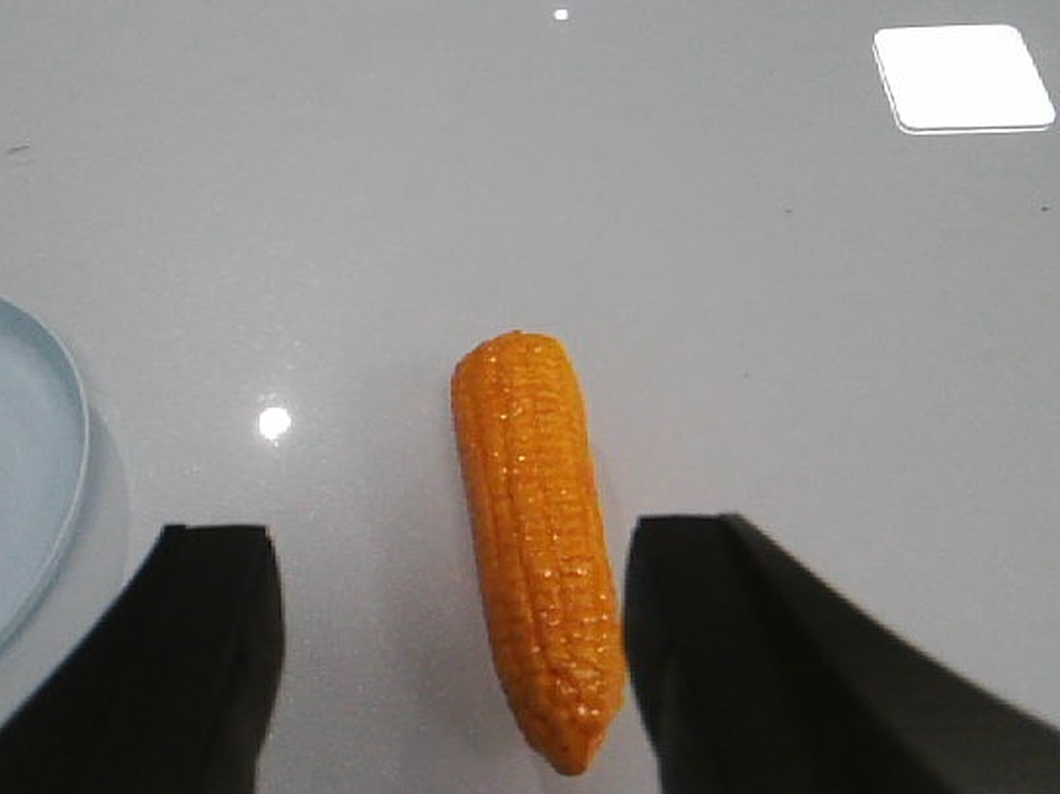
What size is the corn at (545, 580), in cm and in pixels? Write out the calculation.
Physical span ~ 13.3 cm
Edge pixels: (505, 336), (578, 772)
Apparent span = sqrt((578 - 505)**2 + (772 - 336)**2) = 442 px
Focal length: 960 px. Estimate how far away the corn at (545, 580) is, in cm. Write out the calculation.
Depth = focal length * physical span / apparent span = 960 * 13.3 / 442 = 28.9 cm
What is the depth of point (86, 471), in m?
0.36
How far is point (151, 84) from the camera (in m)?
0.48
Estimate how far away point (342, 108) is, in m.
0.46
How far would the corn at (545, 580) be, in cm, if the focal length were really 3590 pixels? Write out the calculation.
Depth = focal length * physical span / apparent span = 3590 * 13.3 / 442 = 108.0 cm
